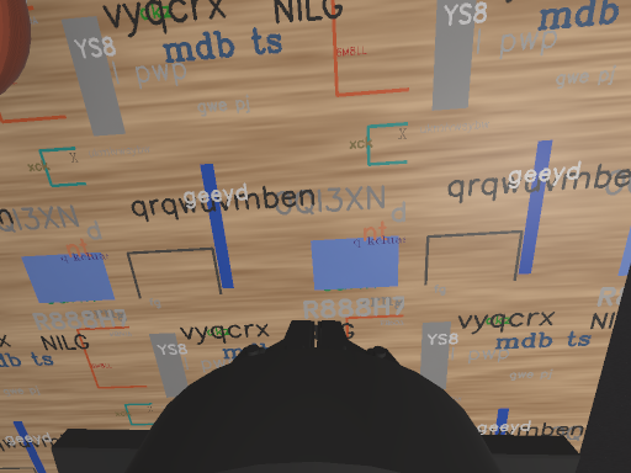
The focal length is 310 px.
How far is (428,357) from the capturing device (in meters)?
0.236

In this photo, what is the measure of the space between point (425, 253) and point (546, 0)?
0.497ft

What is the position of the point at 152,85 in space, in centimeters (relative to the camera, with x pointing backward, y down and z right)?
(-18.2, -8.9, -9.6)

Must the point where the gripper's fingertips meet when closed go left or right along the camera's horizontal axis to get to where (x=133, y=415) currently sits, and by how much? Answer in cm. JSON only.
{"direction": "left", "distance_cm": 15.6}

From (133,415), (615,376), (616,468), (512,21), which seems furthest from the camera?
(616,468)

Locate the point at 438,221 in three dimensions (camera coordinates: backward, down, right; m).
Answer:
(-0.203, -0.010, 0.080)

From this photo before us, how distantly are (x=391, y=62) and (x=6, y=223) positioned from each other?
27.3 centimetres

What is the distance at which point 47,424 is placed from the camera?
0.271 m

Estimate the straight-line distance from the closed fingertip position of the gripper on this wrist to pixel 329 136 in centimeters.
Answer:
11.7

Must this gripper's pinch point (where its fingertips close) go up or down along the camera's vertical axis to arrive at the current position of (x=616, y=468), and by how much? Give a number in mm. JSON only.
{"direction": "down", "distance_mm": 1000}

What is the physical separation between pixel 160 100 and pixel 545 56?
0.221 metres

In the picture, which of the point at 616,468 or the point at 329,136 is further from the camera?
the point at 616,468

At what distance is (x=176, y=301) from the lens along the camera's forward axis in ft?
0.747

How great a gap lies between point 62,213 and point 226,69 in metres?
0.148

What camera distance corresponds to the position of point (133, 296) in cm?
22.8

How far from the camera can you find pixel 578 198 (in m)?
0.195

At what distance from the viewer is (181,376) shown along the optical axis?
25.0 centimetres

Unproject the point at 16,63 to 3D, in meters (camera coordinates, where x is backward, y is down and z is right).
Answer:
(-0.155, -0.087, -0.150)

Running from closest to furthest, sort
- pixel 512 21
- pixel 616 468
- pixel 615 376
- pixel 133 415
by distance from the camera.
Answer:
pixel 512 21, pixel 133 415, pixel 615 376, pixel 616 468

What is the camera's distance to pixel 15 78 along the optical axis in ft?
0.532

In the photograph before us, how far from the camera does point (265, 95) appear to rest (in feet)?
0.597

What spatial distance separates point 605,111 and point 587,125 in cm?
1.1

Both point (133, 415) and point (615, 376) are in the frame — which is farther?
point (615, 376)

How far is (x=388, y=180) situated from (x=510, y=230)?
0.088 meters

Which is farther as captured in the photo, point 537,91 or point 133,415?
point 133,415

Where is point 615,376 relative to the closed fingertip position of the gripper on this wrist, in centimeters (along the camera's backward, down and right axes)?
(-109.7, 51.6, 119.5)

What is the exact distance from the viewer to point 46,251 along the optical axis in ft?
0.717
